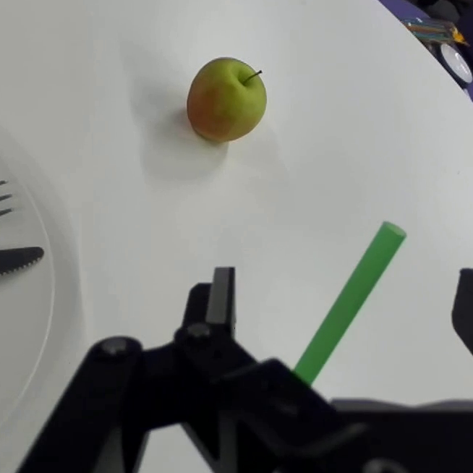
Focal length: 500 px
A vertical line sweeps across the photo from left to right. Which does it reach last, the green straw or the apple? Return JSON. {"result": "the green straw"}
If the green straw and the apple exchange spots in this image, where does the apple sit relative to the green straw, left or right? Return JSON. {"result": "right"}
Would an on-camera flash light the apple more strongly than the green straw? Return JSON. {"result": "no"}
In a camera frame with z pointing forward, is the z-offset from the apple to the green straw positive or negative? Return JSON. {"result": "negative"}
